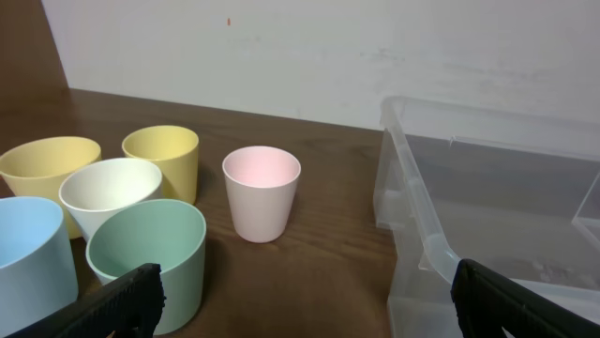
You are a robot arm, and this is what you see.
In image coordinates, is the pink cup at (261,168) located right or left of the green cup at (153,233)?
[A] right
[B] left
[A] right
left or right: which way does the pink cup at (261,168) go to reach the yellow cup at (38,163)?
[A] left
[B] right
[A] left
Pick the pink cup at (261,168) as your reference: is the container at (486,197) to the left or to the right in the frame?
[A] right
[B] left
[A] right
To come in line with the gripper, should the white cup at (117,182) be moved right or left in this photo?
[A] left
[B] right
[B] right
The container at (486,197) is where the green cup at (153,233) needs to go. Does it have to move closer to the camera or farther from the camera?
[A] farther
[B] closer
[A] farther
Would the fingertips end up beyond the white cup at (117,182) if the gripper moved forward exactly 30 cm?
[A] Yes
[B] No
[A] Yes
Direction in the image for moving the pink cup at (261,168) to the green cup at (153,233)? Select up or down.
[A] up
[B] down
[B] down
Does the green cup at (153,233) need to move down or up in the image so that it reaches the yellow cup at (38,163)?
[A] up
[B] down
[A] up
